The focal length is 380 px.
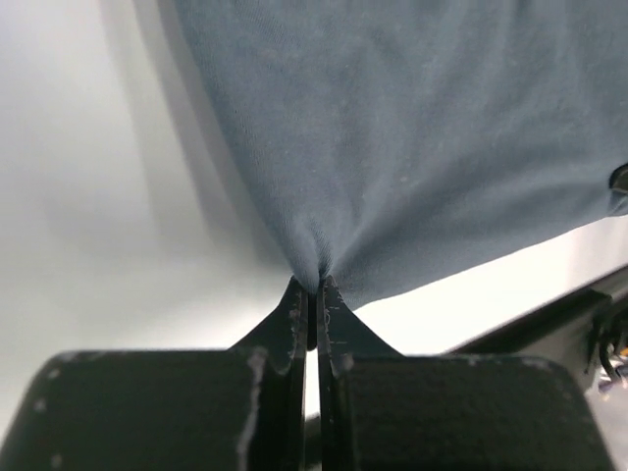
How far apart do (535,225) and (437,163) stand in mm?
80

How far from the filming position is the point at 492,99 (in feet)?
0.576

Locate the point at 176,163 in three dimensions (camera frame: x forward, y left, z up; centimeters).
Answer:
(12.5, 4.6, 2.5)

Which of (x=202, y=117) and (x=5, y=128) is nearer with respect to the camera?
(x=5, y=128)

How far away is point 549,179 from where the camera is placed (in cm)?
20.4

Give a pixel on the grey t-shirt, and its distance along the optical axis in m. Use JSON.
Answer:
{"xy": [412, 128], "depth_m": 0.156}

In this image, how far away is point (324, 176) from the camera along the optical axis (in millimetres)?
138

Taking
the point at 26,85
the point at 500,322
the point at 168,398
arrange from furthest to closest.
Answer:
the point at 500,322
the point at 26,85
the point at 168,398

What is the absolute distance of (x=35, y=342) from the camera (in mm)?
119

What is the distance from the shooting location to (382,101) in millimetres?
143

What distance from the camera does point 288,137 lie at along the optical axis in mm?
128

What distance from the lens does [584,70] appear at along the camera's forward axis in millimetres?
207

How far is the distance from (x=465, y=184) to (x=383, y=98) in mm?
64

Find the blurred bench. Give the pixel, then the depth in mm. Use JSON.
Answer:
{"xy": [88, 216], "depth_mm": 116}

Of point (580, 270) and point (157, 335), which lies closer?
point (157, 335)

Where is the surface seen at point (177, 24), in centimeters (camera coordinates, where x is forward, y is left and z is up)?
(11.4, 4.2, 6.4)

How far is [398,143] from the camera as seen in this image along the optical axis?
0.504 feet

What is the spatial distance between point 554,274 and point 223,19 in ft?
1.013

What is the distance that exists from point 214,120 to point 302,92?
1.21 inches
